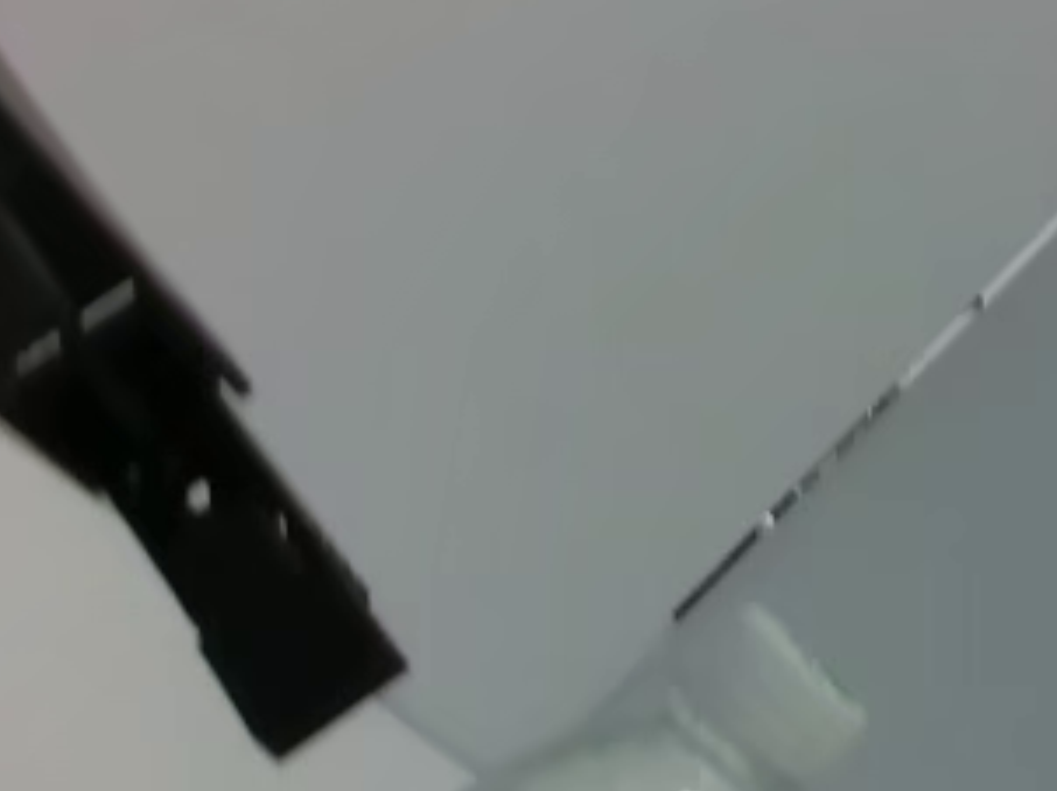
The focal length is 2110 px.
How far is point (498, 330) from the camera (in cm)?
83.3
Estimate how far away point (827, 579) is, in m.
0.84
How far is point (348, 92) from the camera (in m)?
0.78
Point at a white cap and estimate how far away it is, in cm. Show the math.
Pixel: (754, 684)
Edges: (700, 627), (829, 761)
Size in the image = sqrt((829 - 700)^2 + (761 - 627)^2) = 186 px
Actual size: about 3.4 cm
Depth = focal length * actual size / size in the image = 2110 * 3.4 / 186 = 38.6 cm
